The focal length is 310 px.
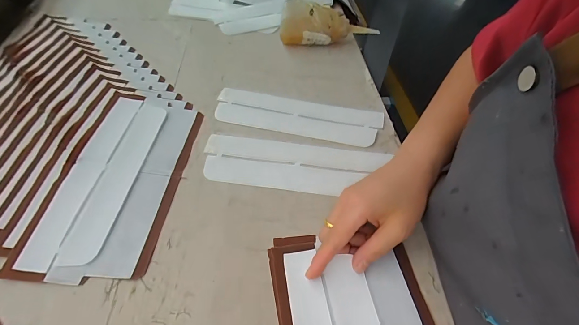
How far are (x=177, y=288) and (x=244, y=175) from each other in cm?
13.6

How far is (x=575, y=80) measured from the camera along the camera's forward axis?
16.8 cm

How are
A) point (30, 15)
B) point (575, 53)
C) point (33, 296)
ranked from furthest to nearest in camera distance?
point (30, 15), point (33, 296), point (575, 53)

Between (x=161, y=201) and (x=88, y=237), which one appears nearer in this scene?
(x=88, y=237)

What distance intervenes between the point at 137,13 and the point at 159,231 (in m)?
0.47

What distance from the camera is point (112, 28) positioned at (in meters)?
0.55

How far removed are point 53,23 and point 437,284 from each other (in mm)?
707

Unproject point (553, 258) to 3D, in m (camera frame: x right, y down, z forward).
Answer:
(0.127, 0.047, 0.149)

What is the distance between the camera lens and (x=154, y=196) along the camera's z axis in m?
0.34

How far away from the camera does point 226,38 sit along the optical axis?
0.55 meters

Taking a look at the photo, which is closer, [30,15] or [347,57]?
[347,57]

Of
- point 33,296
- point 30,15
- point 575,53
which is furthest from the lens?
point 30,15

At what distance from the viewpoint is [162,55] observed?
1.680 ft

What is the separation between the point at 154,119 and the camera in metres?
0.40

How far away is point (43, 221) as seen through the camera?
306 mm

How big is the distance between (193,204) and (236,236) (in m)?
0.06

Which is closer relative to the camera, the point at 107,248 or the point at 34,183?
the point at 107,248

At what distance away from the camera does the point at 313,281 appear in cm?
27.4

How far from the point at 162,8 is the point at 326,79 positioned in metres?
0.38

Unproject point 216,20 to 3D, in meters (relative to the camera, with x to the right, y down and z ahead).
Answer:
(-0.142, -0.276, 0.600)

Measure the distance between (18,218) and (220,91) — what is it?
0.28 metres

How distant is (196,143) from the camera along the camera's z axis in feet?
1.27

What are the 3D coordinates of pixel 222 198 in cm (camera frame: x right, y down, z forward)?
(-7.4, 3.9, 33.7)
